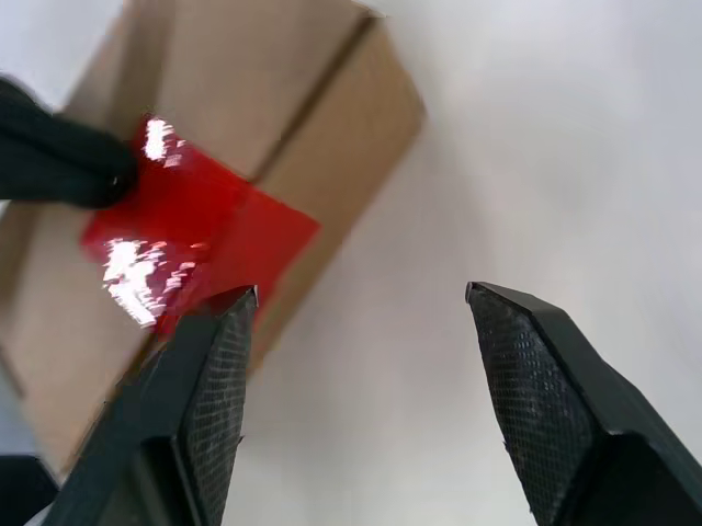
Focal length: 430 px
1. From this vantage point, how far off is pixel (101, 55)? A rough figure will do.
15 cm.
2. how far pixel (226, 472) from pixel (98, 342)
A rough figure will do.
7 cm.
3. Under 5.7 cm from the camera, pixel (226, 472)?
No.
